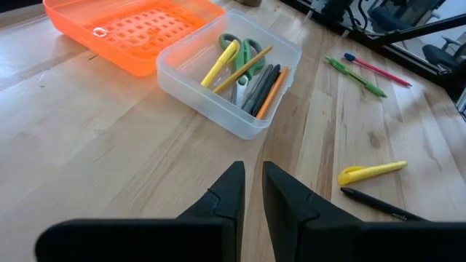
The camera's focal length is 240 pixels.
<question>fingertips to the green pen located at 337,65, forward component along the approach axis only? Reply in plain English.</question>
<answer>The axial distance from the jaws to the green pen located at 337,65 is 396 mm.</answer>
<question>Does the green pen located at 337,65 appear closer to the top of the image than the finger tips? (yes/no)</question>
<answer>Yes.</answer>
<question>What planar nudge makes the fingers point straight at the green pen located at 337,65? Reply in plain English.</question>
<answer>The in-plane displacement between the gripper axis and the green pen located at 337,65 amounts to 196 mm to the right and 23 mm up.</answer>
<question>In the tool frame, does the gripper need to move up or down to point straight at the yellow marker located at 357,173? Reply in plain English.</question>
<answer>For pointing at the yellow marker located at 357,173, the required vertical shift in the end effector's frame is down.</answer>
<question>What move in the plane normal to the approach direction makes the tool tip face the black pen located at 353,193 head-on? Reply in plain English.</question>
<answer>To line the gripper up with the black pen located at 353,193, it should move 118 mm to the right and 93 mm down.</answer>
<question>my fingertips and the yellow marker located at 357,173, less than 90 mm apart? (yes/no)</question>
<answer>No</answer>
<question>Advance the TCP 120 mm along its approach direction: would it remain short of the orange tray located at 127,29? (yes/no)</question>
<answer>Yes</answer>
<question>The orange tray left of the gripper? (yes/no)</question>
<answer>Yes</answer>
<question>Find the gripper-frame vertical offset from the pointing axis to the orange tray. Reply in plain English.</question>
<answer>From the hand camera's perspective, the orange tray is offset from the gripper centerline by 78 mm up.</answer>
